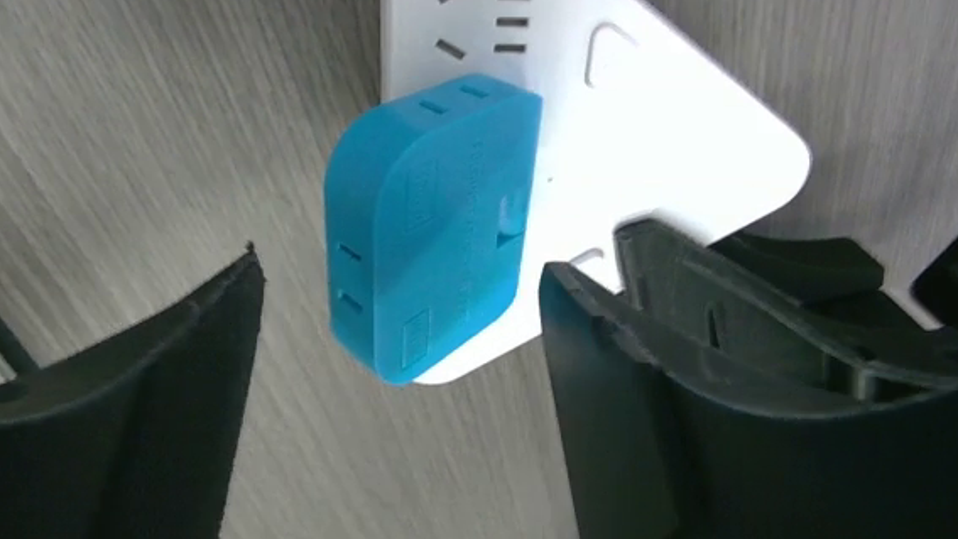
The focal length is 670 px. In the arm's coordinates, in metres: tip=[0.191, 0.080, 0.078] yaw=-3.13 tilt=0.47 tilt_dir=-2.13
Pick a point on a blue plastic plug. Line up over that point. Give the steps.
Blue plastic plug: at (428, 178)
Where the gripper would land: (405, 272)
Gap right in the picture ≈ 0.002 m
Gap up in the picture ≈ 0.027 m
Picture right, in the arm's axes = (cos(yaw), sin(yaw)) = (cos(-3.13), sin(-3.13)) = (-1.000, -0.012)
Picture up, in the arm's axes = (-sin(yaw), cos(yaw)) = (0.012, -1.000)
Move = gap right · picture right + gap up · picture up = 0.002 · (-1.000, -0.012) + 0.027 · (0.012, -1.000) = (-0.002, -0.027) m
Goal = tip + move = (0.191, 0.080) + (-0.002, -0.027) = (0.189, 0.053) m
Distance to move = √((-0.002)² + (-0.027)²) = 0.027 m
Already lined up (within 0.02 m)? 0.027 ≥ 0.02, so no
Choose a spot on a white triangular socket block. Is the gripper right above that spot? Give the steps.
White triangular socket block: at (649, 132)
Where the gripper would land: (405, 272)
Gap right in the picture ≈ 0.068 m
Gap up in the picture ≈ 0.020 m
Picture right, in the arm's axes = (cos(yaw), sin(yaw)) = (cos(-3.13), sin(-3.13)) = (-1.000, -0.012)
Picture up, in the arm's axes = (-sin(yaw), cos(yaw)) = (0.012, -1.000)
Move = gap right · picture right + gap up · picture up = 0.068 · (-1.000, -0.012) + 0.020 · (0.012, -1.000) = (-0.068, -0.021) m
Goal = tip + move = (0.191, 0.080) + (-0.068, -0.021) = (0.123, 0.059) m
Distance to move = √((-0.068)² + (-0.021)²) = 0.071 m
Lined up (within 0.02 m)? 0.071 ≥ 0.02, so no
